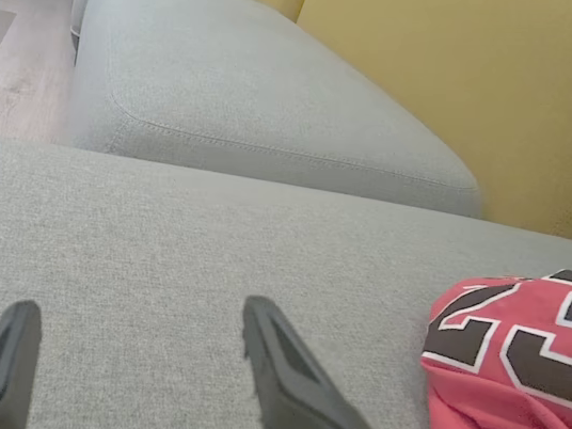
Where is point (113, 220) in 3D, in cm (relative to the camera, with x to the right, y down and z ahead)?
(-10.5, 0.2, 31.4)

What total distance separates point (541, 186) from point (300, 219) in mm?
530

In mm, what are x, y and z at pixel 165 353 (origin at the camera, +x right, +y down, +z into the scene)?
(-54, 64, 233)

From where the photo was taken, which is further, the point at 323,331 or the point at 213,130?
the point at 213,130

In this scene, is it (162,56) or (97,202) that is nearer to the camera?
(97,202)

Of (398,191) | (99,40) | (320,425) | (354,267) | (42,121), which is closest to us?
(320,425)

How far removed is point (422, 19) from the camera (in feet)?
3.729

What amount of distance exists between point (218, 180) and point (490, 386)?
0.253 meters

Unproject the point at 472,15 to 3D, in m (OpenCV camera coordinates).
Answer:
(0.302, -0.332, 1.023)

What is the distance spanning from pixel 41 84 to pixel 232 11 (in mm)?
647

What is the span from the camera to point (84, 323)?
22.8cm

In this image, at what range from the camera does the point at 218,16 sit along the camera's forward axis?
1129 millimetres

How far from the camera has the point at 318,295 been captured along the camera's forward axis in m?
0.320

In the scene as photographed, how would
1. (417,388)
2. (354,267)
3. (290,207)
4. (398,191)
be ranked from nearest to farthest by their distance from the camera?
(417,388) < (354,267) < (290,207) < (398,191)

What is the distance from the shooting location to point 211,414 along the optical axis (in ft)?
0.707

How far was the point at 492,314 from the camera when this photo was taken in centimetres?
27.2

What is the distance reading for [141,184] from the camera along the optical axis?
37.7 cm

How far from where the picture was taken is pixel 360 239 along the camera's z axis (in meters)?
0.411

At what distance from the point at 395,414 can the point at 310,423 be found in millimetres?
198

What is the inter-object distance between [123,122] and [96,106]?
0.246 ft

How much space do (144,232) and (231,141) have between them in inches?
14.15

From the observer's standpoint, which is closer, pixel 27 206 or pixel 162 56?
pixel 27 206

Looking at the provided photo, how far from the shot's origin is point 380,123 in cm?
83.7
